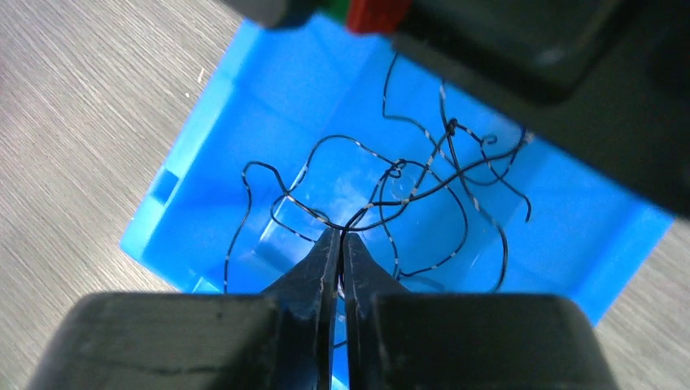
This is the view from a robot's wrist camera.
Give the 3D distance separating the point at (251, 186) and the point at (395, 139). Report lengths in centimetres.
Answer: 9.4 cm.
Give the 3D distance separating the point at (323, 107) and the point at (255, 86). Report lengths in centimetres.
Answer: 7.8 cm.
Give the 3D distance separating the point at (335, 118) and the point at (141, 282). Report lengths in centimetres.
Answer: 19.2 cm.
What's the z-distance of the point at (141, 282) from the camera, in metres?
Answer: 0.265 m.
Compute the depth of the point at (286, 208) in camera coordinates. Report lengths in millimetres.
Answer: 240 mm.
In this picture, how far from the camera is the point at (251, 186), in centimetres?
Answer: 19.4 cm.
